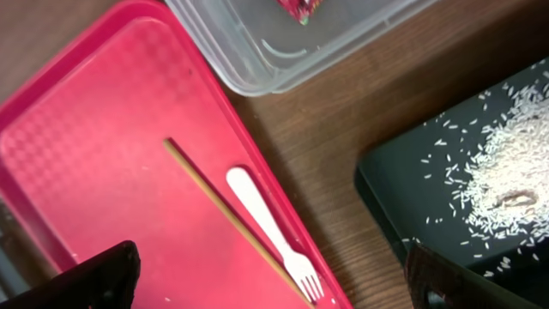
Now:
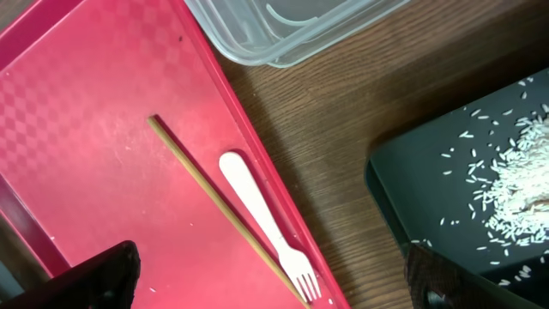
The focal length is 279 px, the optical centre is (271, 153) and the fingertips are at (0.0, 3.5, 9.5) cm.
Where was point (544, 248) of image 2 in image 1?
[519, 240]
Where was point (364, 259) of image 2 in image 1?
[361, 259]
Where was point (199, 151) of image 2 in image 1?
[208, 168]
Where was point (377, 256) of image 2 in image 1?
[372, 255]
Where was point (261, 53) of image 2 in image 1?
[262, 86]
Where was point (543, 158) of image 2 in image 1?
[506, 159]
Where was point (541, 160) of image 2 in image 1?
[505, 162]
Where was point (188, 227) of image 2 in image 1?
[199, 236]
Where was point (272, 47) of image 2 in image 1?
[269, 82]
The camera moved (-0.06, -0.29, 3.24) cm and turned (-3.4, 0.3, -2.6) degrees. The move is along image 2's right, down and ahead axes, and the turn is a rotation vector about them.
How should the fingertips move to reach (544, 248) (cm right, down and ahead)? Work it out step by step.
Match in image 1: (519, 240)
Lens distortion: small
Corrected for the turn = (519, 240) rotated by (3.4, -0.3, 2.6) degrees = (508, 233)
Disparity in x = 508 - 544 = -36 px
Pixels from centre = 508 - 271 = 237 px
Depth = (focal length * move right - pixels from centre * move ahead) / disparity = (279 * (-0.06) - 237 * 3.24) / (-36) = (-16.74 - 767.88) / (-36) = -784.62 / (-36) = 21.8 cm
Right of the camera ≈ 21.5 cm
Down from the camera ≈ 7.5 cm
Offset = (right, down, depth) - fingertips = (21.5, 7.5, 21.8) - (0.0, 3.5, 9.5) = (21.5, 4.0, 12.3) cm
Between the fingers? no
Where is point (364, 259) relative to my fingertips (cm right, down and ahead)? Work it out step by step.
Match in image 1: (361, 259)
Lens distortion: small
Corrected for the turn = (361, 259) rotated by (3.4, -0.3, 2.6) degrees = (353, 244)
Disparity in y = 244 - 259 = -15 px
Pixels from centre = 244 - 153 = 91 px
Depth = (focal length * move down - pixels from centre * move ahead) / disparity = (279 * (-0.29) - 91 * 3.24) / (-15) = (-80.91 - 294.84) / (-15) = -375.75 / (-15) = 25.1 cm
Right of the camera = (x - centre x) * depth / focal length = (364 - 271) * 25.1 / 279 = 8.4 cm
Down from the camera = (y - centre y) * depth / focal length = (259 - 153) * 25.1 / 279 = 9.5 cm
Offset = (right, down, depth) - fingertips = (8.4, 9.5, 25.1) - (0.0, 3.5, 9.5) = (8.4, 6.0, 15.6) cm
Between the fingers? no
